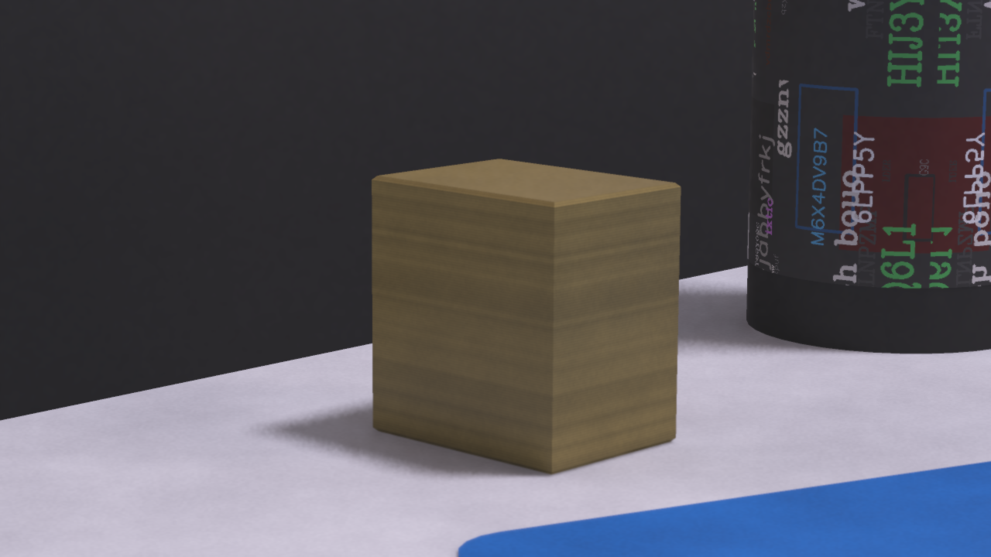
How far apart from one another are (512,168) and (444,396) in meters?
0.049

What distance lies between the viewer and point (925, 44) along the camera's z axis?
1.775 feet

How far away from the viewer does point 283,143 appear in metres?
0.764

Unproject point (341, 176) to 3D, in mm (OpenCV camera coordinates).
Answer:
(-49, -32, 784)

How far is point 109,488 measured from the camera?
44.0 centimetres

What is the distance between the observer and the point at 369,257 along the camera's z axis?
797 millimetres

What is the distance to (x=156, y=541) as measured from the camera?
1.341 ft

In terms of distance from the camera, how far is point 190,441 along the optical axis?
474 millimetres

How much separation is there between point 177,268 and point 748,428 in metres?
0.293

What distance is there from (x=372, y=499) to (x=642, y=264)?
70 mm

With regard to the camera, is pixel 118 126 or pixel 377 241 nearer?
pixel 377 241

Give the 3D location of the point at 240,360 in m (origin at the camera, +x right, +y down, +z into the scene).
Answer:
(-0.079, 0.025, 0.762)

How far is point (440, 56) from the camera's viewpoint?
80.9cm

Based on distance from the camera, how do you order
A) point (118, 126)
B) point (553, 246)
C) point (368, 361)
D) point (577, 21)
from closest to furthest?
point (553, 246) < point (368, 361) < point (118, 126) < point (577, 21)

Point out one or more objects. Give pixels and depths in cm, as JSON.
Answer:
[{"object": "block", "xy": [526, 311], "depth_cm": 44.9}]

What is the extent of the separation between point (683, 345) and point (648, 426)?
95 mm

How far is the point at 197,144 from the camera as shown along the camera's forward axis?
73.8 cm

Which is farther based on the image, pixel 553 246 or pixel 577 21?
pixel 577 21
